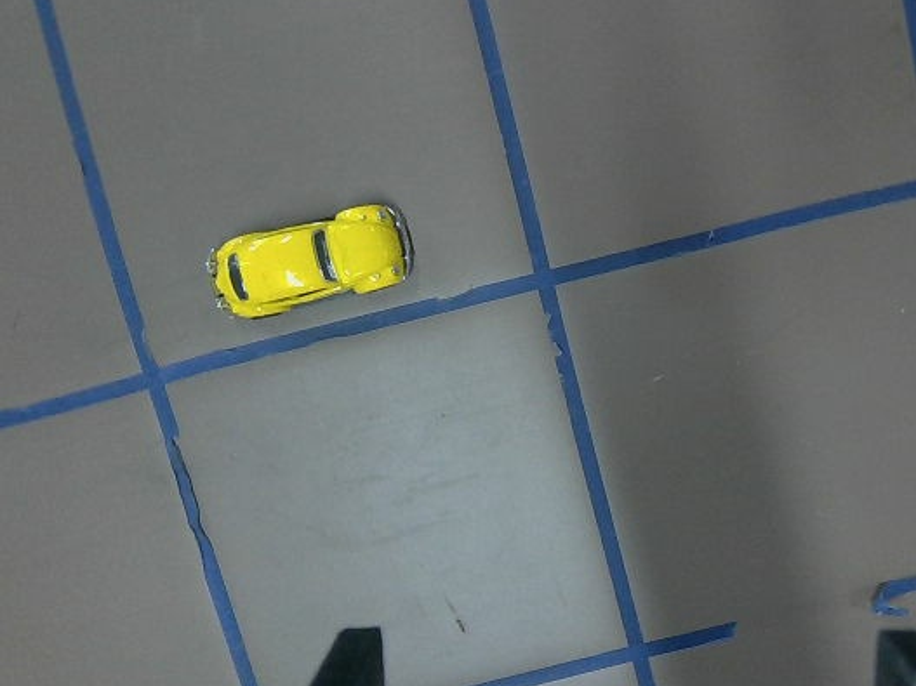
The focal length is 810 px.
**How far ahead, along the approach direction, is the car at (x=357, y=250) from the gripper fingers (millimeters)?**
294 millimeters

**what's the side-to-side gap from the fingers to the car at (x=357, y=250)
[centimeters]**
Left 12.7 centimeters

